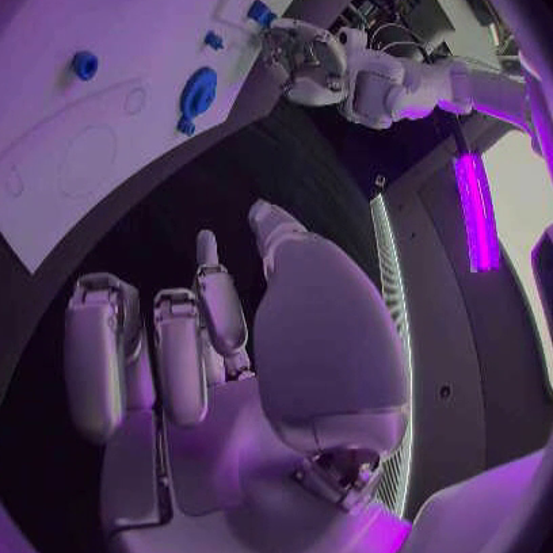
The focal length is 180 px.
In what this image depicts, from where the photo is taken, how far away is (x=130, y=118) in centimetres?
11.5

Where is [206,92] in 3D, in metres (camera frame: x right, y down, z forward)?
(-0.085, -0.191, 0.178)

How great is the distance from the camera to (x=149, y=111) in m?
0.134

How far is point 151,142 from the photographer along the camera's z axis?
0.173 metres

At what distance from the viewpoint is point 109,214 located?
0.614 ft

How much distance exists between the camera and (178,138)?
0.227 m

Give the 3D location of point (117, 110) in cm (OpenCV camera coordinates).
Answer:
(-13.5, -11.7, 9.3)

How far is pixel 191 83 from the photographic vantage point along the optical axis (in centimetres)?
15.6

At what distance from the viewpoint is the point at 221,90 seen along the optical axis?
236 mm

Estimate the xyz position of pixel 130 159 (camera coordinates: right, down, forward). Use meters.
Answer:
(-0.170, -0.113, 0.154)

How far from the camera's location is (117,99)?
0.086 m

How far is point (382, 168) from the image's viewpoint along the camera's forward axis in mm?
2446
